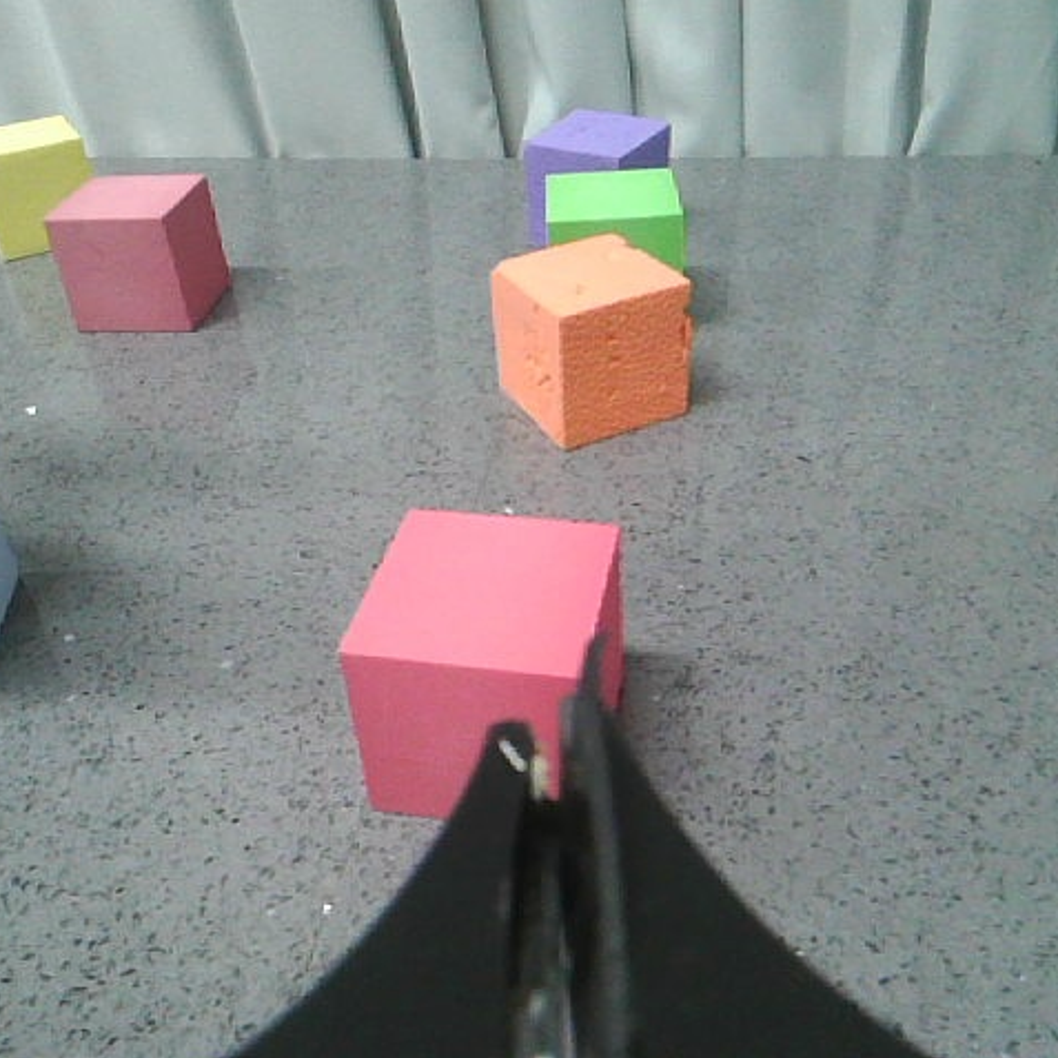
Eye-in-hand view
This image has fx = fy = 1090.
In this photo, which edge of the red cube @ (x=138, y=251) faces toward the purple block @ (x=588, y=140): left or right?
Answer:
Right.
If I poke the left side of the red cube @ (x=138, y=251), as seen in the image, does it move closer to the purple block @ (x=588, y=140)?
Answer:
Yes.
